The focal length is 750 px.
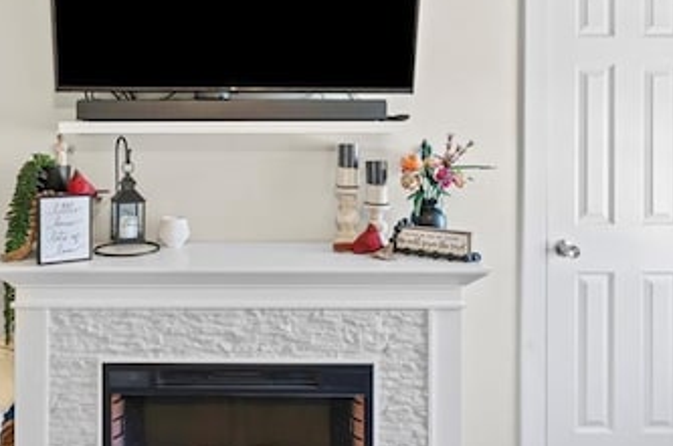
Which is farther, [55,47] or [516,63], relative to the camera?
[516,63]

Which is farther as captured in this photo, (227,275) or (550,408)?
(550,408)

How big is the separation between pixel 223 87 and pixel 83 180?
553 mm

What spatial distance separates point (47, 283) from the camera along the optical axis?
2200 mm

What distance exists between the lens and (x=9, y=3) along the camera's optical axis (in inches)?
99.2

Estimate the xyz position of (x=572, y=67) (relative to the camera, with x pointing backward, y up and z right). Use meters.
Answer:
(-2.83, 0.57, 0.84)

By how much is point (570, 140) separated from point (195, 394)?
1.62m

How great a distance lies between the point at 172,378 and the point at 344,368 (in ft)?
1.72

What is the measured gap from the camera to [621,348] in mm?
2994

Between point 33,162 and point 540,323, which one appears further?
point 540,323

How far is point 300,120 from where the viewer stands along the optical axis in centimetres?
251

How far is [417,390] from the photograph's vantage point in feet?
7.91

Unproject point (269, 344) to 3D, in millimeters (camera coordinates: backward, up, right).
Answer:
(-2330, -364, -208)

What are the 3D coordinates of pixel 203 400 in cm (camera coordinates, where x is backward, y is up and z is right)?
(-273, -63, -48)

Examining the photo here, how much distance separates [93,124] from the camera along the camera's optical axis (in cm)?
238

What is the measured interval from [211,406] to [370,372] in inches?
27.4

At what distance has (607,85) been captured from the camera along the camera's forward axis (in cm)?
287

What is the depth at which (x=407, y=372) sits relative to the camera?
2.40m

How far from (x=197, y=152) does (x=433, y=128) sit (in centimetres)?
86

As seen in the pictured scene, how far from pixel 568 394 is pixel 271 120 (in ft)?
4.91

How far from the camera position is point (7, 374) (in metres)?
2.37
